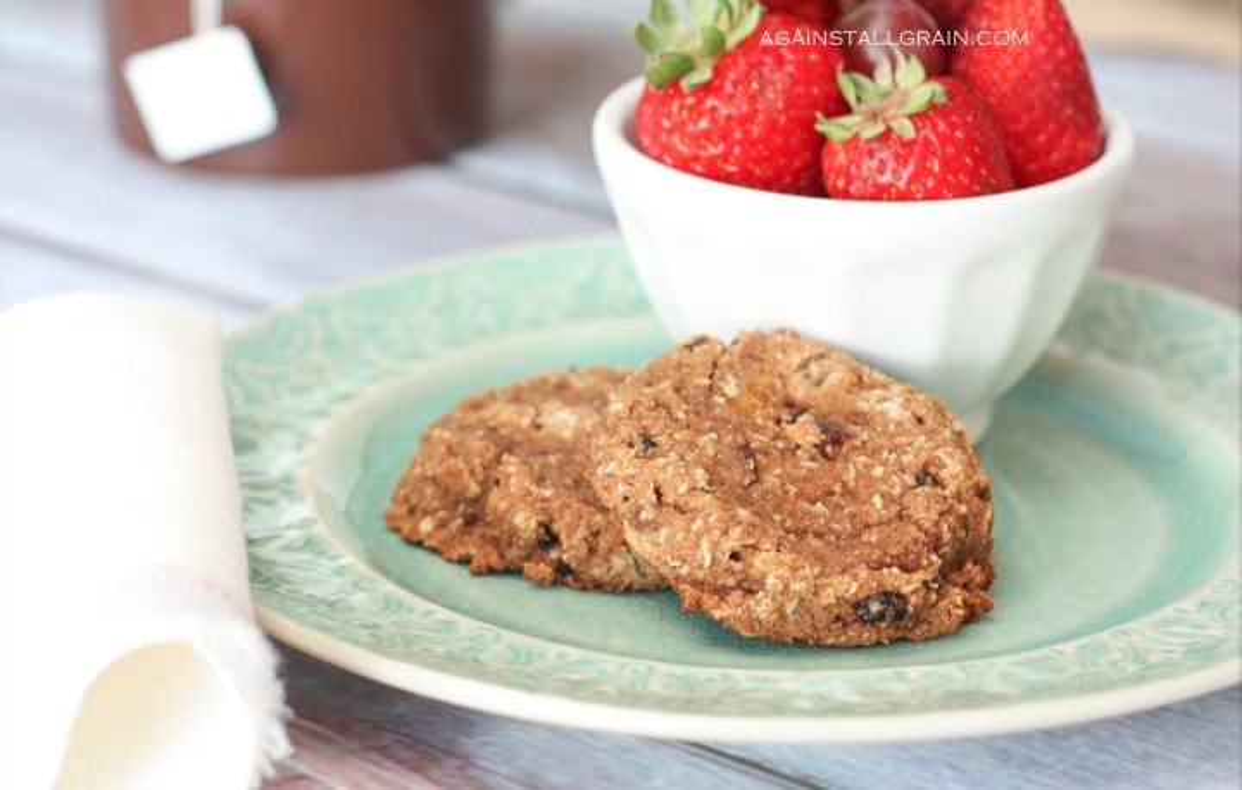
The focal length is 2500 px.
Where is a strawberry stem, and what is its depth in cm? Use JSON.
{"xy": [884, 100], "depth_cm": 46.3}
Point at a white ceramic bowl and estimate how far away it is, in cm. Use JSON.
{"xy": [866, 261], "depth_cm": 45.8}
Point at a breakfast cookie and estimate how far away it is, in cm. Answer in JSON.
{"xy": [799, 494], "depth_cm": 42.2}
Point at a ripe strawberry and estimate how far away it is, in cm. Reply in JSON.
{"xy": [911, 138], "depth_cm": 45.5}
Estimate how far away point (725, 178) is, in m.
0.469
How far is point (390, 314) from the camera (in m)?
0.544
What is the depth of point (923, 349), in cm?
47.6
